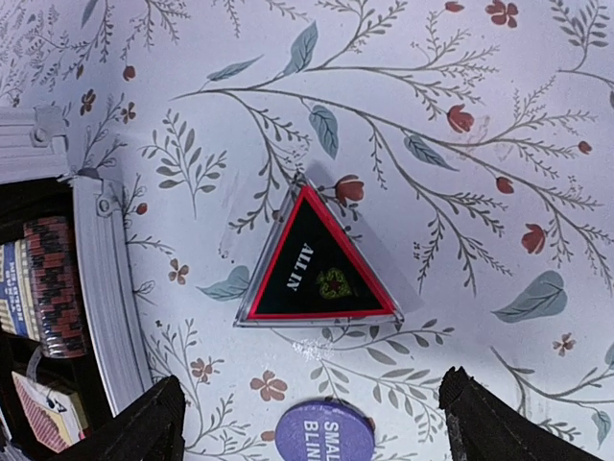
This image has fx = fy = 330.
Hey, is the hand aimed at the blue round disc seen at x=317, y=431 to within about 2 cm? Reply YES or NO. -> NO.
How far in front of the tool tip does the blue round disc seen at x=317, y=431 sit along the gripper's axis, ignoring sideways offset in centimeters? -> 1.5
